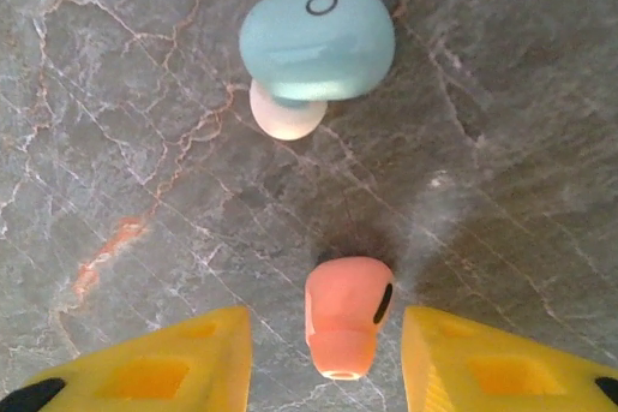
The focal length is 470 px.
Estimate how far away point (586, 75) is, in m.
0.061
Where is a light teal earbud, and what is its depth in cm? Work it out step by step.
Location: (316, 41)
Edge pixels: (250, 72), (394, 44)
Size in the image = sqrt((394 - 250)^2 + (72 - 44)^2) = 147 px
Physical size: about 2.0 cm
Depth = focal length * physical size / size in the image = 470 * 2.0 / 147 = 6.4 cm
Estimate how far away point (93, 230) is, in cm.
12.3
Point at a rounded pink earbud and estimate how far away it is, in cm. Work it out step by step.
Location: (348, 292)
Edge pixels: (342, 378), (350, 257)
Size in the image = sqrt((350 - 342)^2 + (378 - 257)^2) = 121 px
Physical size: about 2.1 cm
Depth = focal length * physical size / size in the image = 470 * 2.1 / 121 = 8.2 cm
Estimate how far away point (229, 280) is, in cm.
11.2
